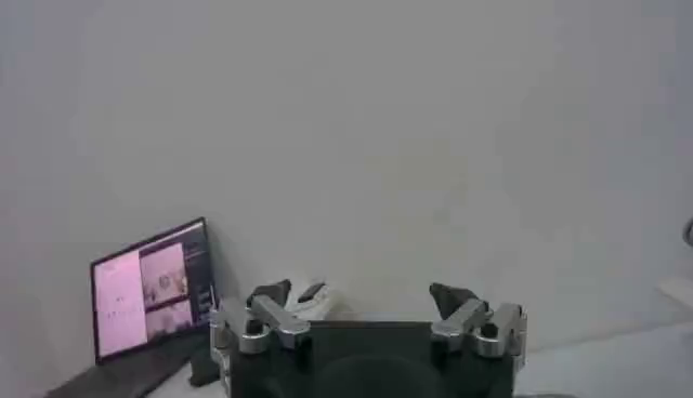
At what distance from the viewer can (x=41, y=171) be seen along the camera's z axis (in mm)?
983

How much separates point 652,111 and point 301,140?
606 mm

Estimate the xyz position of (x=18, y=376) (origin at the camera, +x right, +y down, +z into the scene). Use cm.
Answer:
(-100.2, 54.7, 110.1)

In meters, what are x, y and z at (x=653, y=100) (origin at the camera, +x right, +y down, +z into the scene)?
(0.487, -0.157, 0.558)

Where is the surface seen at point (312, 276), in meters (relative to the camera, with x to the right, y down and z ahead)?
(-0.068, 0.166, 0.771)

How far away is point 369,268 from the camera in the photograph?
0.73 meters

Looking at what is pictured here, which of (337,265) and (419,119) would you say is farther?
(337,265)

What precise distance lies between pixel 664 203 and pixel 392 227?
1.457 feet

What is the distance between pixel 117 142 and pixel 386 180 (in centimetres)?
69.1

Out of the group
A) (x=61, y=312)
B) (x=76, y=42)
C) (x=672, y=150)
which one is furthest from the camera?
(x=61, y=312)

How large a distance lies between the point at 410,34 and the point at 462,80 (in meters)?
0.13

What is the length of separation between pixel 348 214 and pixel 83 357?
2.919ft

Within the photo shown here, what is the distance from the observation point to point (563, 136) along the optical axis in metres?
0.60

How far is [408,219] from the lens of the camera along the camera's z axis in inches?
27.45

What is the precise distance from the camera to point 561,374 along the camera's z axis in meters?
0.56

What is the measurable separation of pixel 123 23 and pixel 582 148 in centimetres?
102.0

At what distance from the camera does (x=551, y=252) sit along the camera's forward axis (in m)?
0.63

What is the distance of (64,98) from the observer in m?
0.93

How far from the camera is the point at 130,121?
878mm

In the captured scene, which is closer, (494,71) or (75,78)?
(494,71)

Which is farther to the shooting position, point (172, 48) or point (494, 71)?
point (172, 48)

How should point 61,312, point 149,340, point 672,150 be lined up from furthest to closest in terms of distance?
point 61,312
point 149,340
point 672,150

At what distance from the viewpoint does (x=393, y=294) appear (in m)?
0.72
